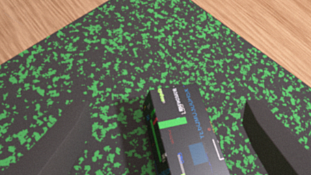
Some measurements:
Input: What's the along-axis gap between the gripper tips and the box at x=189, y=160, in m? Digits only.
Output: 0.053
Input: Could you tell me the side and height adjustment to line the gripper up with the box, in m?
Output: 0.022 to the right; 0.100 down
